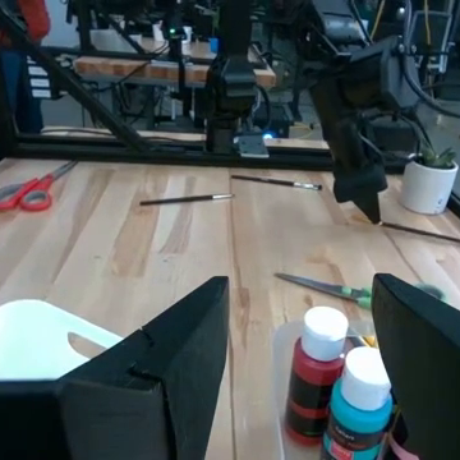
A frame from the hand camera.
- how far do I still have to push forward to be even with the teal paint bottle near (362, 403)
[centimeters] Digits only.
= 8
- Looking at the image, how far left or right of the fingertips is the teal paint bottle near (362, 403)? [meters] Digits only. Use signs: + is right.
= 0.04
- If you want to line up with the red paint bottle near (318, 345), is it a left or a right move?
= right
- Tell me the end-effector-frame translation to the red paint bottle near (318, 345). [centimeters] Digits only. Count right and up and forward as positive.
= [2, -9, 11]
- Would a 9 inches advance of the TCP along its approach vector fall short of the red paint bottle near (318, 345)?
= No
